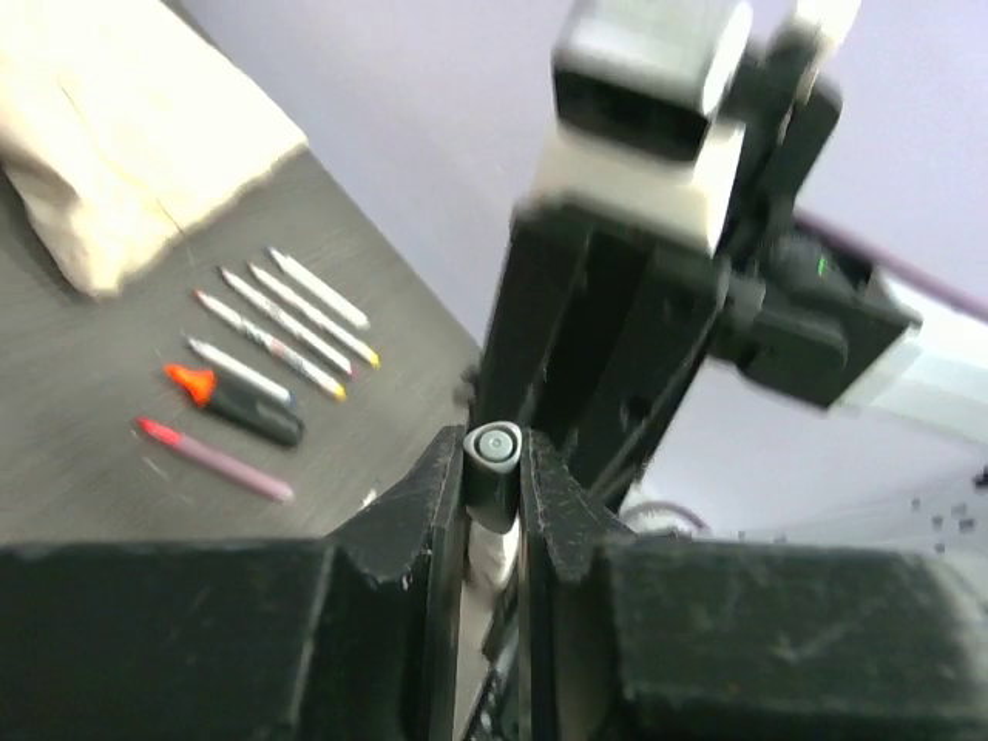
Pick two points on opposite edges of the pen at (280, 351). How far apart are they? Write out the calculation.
Actual size ≈ 13.4 cm
Edge pixels: (193, 293), (344, 394)
Size in pixels = √((344 − 193)² + (394 − 293)²) = 182 px
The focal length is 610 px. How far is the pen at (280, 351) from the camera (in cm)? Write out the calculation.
Distance = focal length × actual size ÷ size in pixels = 610 × 13.4 ÷ 182 = 44.9 cm
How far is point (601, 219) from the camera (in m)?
0.177
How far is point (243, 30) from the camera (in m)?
0.674
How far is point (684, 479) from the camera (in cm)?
76.7
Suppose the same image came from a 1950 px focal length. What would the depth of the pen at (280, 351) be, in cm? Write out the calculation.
Distance = focal length × actual size ÷ size in pixels = 1950 × 13.4 ÷ 182 = 143.6 cm
